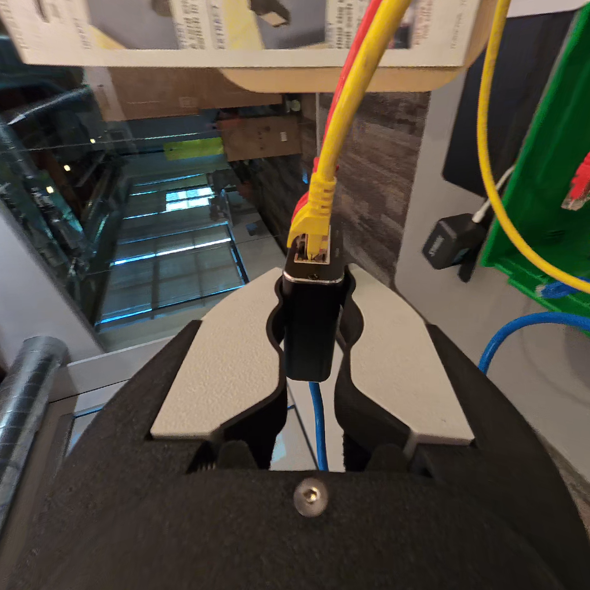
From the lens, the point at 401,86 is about 25.1 centimetres away.
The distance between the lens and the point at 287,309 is 10.9 centimetres.
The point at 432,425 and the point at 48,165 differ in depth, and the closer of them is the point at 432,425.
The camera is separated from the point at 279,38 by 23.5 centimetres.
